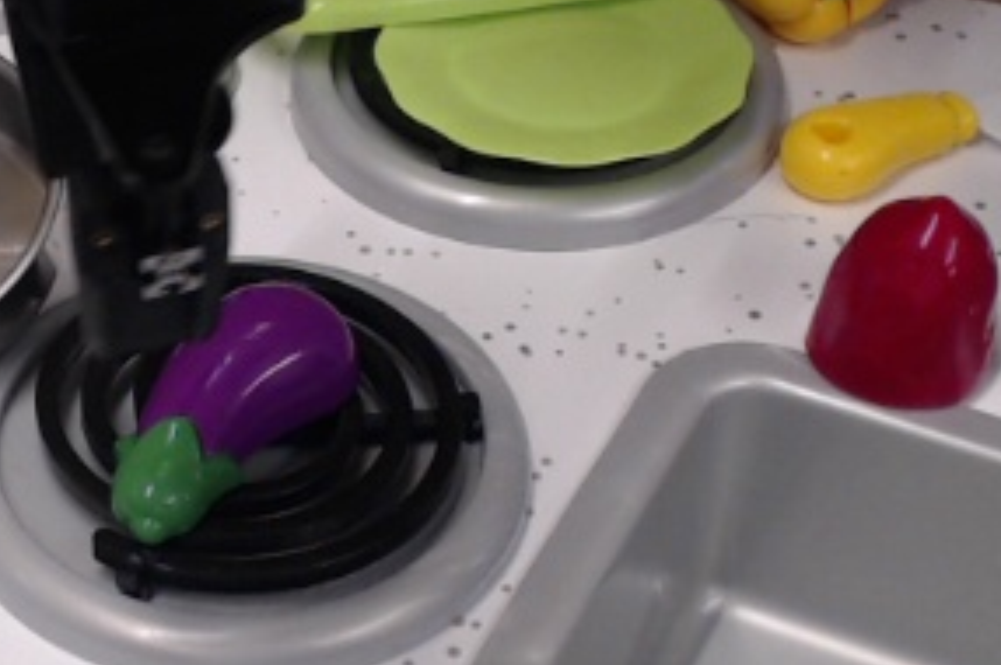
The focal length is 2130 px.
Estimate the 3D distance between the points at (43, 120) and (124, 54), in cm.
6.8
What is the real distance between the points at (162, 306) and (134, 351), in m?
0.01
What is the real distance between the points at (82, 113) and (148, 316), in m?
0.06
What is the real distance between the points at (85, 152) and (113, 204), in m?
0.08
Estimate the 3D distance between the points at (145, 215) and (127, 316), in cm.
3.6
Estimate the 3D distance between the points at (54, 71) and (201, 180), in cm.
7.1
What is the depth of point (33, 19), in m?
0.38
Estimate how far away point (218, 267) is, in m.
0.39
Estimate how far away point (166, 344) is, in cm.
41.4
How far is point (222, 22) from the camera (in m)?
0.38
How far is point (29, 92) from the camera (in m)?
0.43
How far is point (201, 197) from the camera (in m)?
0.37
